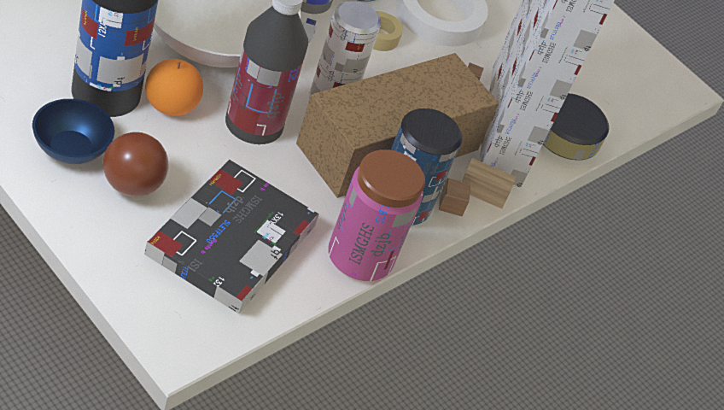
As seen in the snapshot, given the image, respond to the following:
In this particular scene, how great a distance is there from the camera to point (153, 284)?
134.7 centimetres

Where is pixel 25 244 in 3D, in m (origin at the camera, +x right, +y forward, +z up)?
(-0.562, 2.272, -0.066)

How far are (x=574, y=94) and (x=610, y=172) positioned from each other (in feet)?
3.717

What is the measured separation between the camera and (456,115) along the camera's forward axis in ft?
4.922

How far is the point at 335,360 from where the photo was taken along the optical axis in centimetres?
227.3

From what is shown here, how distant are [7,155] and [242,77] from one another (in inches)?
10.15

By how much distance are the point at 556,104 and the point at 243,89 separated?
33.6 cm

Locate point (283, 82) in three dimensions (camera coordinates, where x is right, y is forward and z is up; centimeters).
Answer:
(-8.4, 144.2, 13.0)

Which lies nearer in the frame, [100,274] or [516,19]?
[100,274]

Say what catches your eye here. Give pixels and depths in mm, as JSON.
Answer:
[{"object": "USB stick", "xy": [310, 28], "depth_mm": 1645}, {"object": "ball", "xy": [136, 164], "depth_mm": 1367}]

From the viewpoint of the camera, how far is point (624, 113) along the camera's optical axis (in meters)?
1.700

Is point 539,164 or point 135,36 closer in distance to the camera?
point 135,36

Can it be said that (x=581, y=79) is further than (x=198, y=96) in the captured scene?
Yes

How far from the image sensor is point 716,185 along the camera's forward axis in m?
2.803

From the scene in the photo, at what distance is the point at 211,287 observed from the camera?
1.345 meters

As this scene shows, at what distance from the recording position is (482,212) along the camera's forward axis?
5.005 ft

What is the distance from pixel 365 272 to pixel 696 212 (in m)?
1.494

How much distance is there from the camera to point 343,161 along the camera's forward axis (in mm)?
1451
